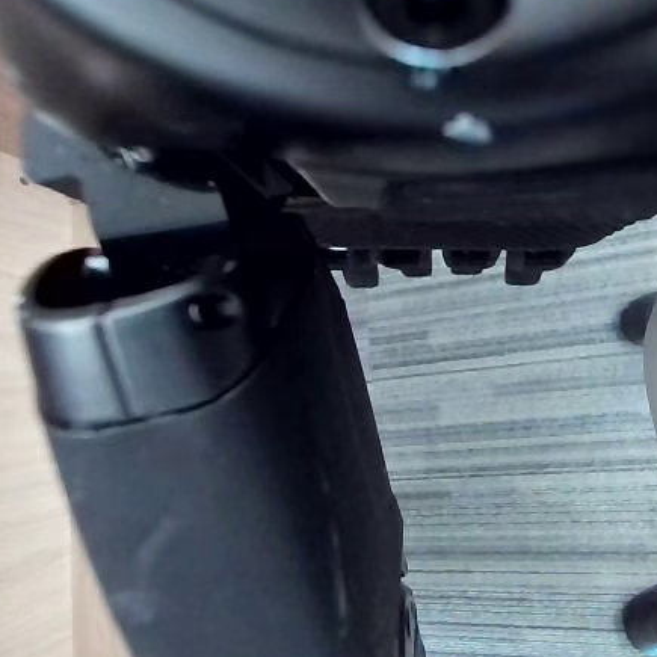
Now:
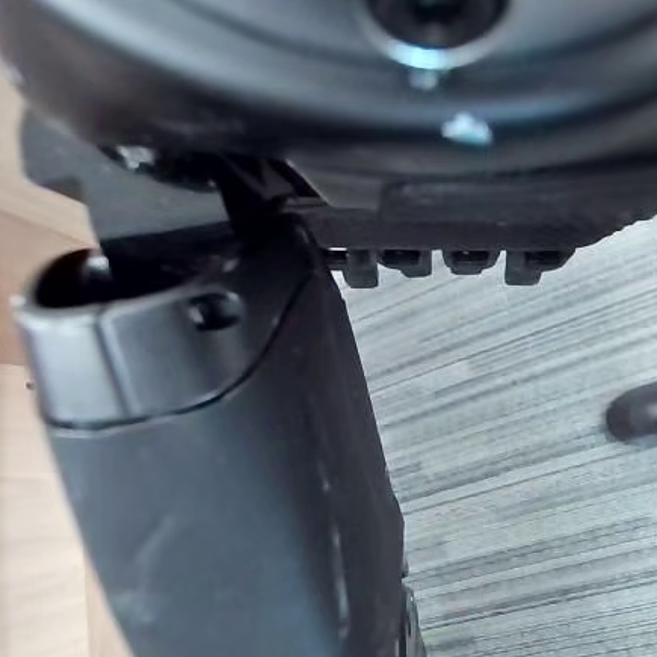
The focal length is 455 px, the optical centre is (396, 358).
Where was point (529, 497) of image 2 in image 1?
[528, 380]
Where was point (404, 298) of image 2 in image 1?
hidden
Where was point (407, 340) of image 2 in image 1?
hidden
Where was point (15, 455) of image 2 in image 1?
[5, 249]
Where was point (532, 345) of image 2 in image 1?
hidden
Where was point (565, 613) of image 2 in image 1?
[538, 486]
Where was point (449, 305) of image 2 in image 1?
hidden
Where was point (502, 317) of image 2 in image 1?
hidden
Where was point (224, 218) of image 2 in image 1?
on the gripper
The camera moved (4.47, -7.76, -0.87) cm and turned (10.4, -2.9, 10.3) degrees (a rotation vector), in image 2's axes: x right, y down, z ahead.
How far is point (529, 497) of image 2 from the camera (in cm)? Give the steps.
In image 1: (528, 380)
Lens distortion: small
With the camera's turn undone = (528, 380) rotated by (-10.4, 2.9, -10.3) degrees = (566, 438)
Parallax in y = 438 − 497 = -59 px
Pixels from centre = 438 − 358 = 80 px
Depth = (focal length × move down − pixels from centre × move ahead) ÷ parallax = (455 × (-7.76) − 80 × (-0.87)) ÷ (-59) = (-3530.8 − (-69.6)) ÷ (-59) = -3461.2 ÷ (-59) = 58.7 cm
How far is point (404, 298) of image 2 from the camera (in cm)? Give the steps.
In image 1: hidden, so can't triangulate
Estimated depth ≈ 69.8 cm
